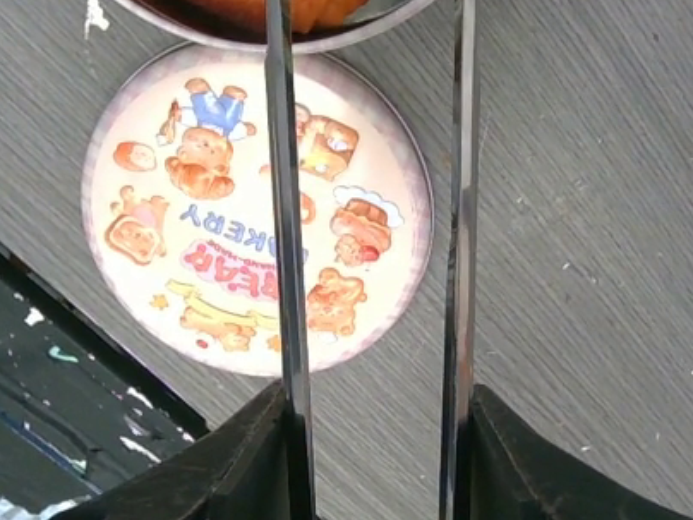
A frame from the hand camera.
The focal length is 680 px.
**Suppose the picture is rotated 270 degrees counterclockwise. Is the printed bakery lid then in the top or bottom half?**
Top

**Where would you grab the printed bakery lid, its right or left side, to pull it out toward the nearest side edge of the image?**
Left

